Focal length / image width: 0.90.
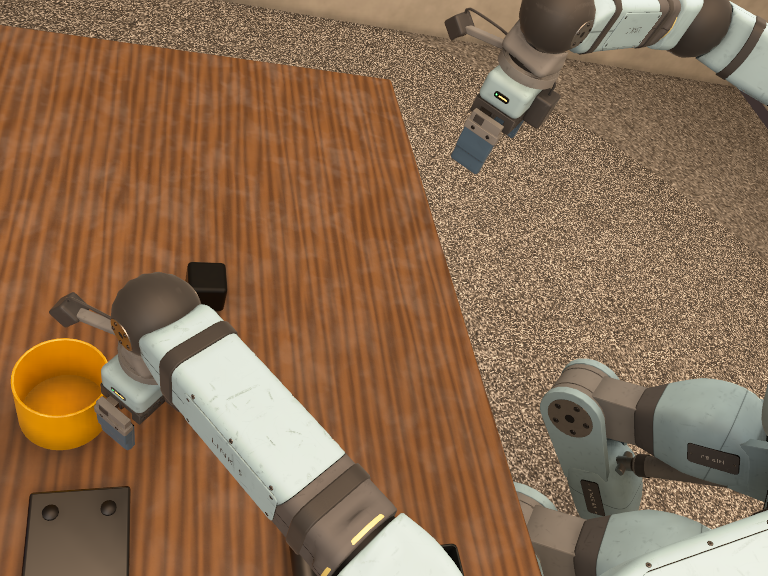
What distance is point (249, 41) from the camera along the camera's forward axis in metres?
2.528

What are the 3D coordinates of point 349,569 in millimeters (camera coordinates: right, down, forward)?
(-24, 199, 492)

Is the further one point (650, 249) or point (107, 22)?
point (650, 249)

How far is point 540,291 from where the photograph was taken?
2203 mm

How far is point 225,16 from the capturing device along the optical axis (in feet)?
8.448

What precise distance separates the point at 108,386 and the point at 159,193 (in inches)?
17.44

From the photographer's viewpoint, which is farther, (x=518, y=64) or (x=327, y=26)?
(x=327, y=26)

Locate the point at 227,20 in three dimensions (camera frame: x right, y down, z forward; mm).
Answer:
(-577, -987, 2564)

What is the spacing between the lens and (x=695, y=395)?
1.227m

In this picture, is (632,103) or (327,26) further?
(632,103)

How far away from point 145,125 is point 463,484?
0.735m

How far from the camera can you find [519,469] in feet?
5.858

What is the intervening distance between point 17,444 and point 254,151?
585mm

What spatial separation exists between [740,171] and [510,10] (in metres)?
1.223

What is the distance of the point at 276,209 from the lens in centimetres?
108.4

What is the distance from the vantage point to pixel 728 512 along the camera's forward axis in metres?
1.905

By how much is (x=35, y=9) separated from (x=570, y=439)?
7.017 feet

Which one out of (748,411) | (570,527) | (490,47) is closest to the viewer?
(570,527)

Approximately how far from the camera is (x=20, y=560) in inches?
27.36

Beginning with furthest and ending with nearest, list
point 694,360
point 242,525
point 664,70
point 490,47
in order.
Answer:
point 664,70
point 490,47
point 694,360
point 242,525

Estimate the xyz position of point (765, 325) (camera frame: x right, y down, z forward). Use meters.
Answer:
(1.341, 0.132, 2.444)

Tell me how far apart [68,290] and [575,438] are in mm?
977

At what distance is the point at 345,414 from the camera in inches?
35.61
